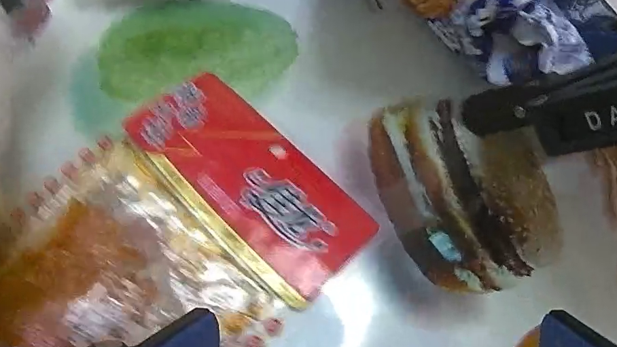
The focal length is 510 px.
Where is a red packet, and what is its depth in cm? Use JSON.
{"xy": [263, 201], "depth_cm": 18.3}
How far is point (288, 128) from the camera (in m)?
0.207
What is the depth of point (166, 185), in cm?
18.0
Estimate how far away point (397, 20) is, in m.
0.255
